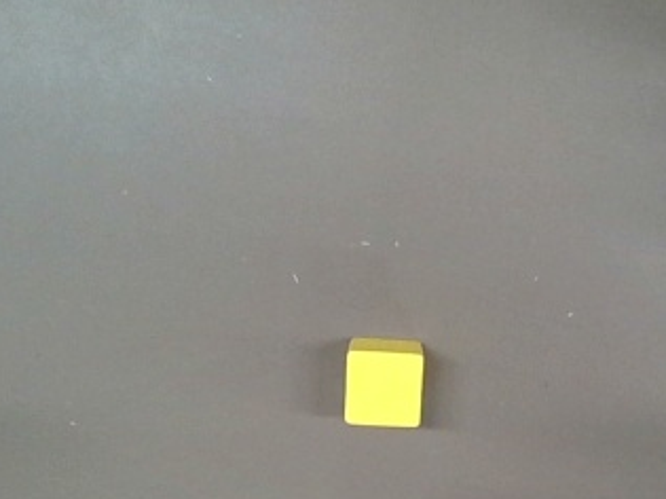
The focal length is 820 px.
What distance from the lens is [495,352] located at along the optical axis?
0.566m

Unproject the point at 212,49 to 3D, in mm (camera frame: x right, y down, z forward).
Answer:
(-78, -131, 570)

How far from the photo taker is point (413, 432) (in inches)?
22.72

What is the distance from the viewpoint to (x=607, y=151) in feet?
1.796

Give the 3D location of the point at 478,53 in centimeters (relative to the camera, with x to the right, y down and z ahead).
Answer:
(9.8, -12.9, 55.2)

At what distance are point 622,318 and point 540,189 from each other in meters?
0.108

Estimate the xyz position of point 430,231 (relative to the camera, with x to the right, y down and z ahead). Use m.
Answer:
(0.067, -0.012, 0.564)

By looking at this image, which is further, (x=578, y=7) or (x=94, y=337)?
(x=94, y=337)

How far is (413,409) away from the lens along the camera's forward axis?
530 millimetres

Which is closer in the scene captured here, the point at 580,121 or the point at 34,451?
the point at 580,121

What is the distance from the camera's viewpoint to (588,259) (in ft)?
1.818

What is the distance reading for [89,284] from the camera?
0.592m

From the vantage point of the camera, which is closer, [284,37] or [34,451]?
[284,37]

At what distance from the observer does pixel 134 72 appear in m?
0.577

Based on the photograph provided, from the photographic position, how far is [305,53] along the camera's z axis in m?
0.564

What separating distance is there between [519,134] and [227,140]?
0.646ft

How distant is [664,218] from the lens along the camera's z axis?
1.792 ft

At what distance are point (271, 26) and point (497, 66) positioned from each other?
0.152m

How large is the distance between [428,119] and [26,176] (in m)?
0.276

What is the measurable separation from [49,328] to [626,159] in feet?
1.371

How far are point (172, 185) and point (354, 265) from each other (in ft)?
0.442
